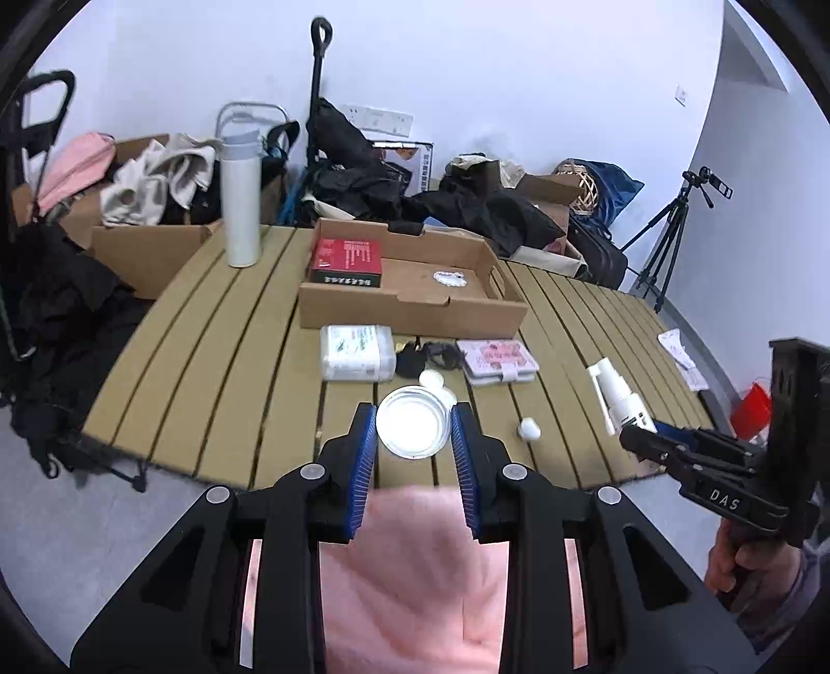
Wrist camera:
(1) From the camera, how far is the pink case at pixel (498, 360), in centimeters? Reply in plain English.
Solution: Seen from the camera, the pink case at pixel (498, 360) lies at a depth of 40.7 centimeters.
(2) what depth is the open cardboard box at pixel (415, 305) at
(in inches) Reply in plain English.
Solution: The estimated depth of the open cardboard box at pixel (415, 305) from the camera is 15.5 inches.
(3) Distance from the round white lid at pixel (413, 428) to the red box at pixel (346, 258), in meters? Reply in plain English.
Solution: Measured point to point, the red box at pixel (346, 258) and the round white lid at pixel (413, 428) are 0.407 meters apart.
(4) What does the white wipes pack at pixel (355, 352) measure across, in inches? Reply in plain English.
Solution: The white wipes pack at pixel (355, 352) has a width of 3.2 inches.
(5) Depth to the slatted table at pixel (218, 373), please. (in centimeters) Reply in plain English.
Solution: The slatted table at pixel (218, 373) sits 31.9 centimeters from the camera.
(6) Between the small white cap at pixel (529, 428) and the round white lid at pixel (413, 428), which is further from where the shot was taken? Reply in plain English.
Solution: Given the round white lid at pixel (413, 428) and the small white cap at pixel (529, 428), the farther one from the lens is the small white cap.
